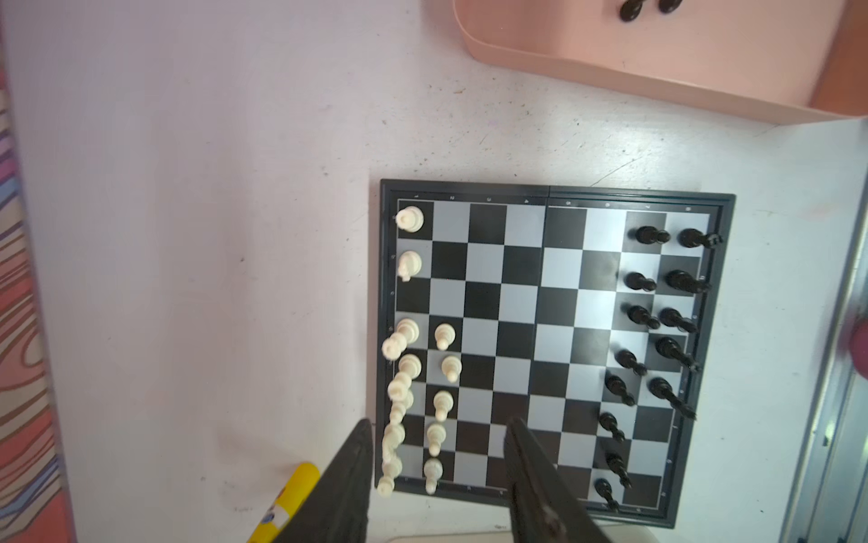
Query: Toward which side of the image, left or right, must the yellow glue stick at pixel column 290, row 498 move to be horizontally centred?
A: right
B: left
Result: A
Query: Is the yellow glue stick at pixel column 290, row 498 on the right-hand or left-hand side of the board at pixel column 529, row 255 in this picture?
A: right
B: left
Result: B
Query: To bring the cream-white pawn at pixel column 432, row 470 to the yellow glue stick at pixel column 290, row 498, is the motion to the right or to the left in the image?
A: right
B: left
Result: B
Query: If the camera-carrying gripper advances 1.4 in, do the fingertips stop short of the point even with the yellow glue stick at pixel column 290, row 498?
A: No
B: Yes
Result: B
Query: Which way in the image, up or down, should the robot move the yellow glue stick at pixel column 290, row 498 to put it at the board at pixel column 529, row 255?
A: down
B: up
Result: B
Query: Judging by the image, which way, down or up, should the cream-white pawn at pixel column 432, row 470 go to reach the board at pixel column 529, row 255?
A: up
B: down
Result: A
